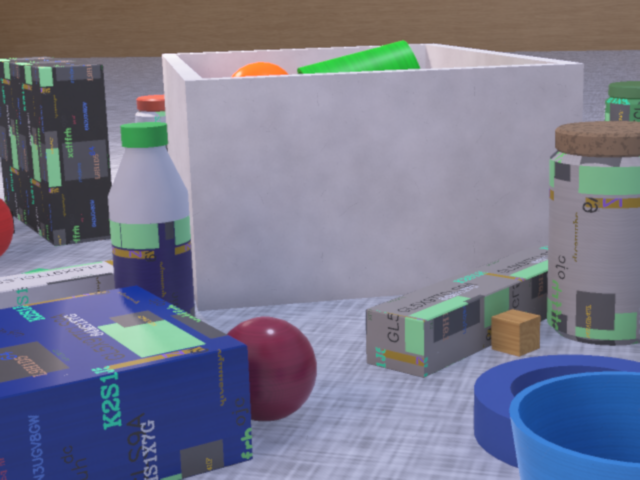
> Can you tell how far the cube near (515, 333) is from the camera in mm?
677
> Hey, which is nearer the camera, the box near (56, 147) or the ball near (276, 366)?
ball
> Guess how far the bottle near (151, 218) is from the lens. Measure in mm.
680
